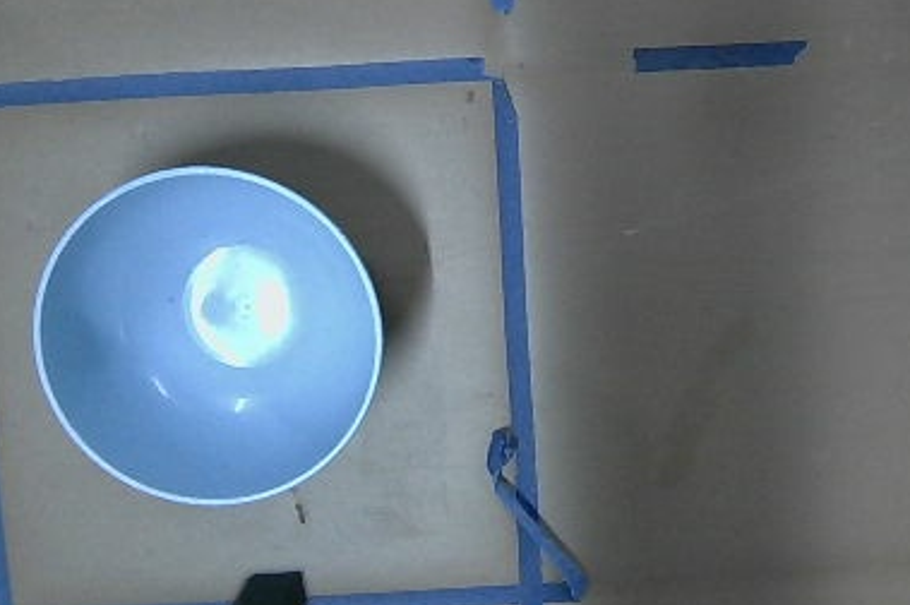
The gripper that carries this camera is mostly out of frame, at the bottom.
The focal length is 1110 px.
How should I move, left or right, to get my gripper in line with the bowl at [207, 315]?
Left, judging by the image.

The bowl: still ahead of the fingertips after they advance 24 centimetres in the direction they face? Reply YES or NO.
YES

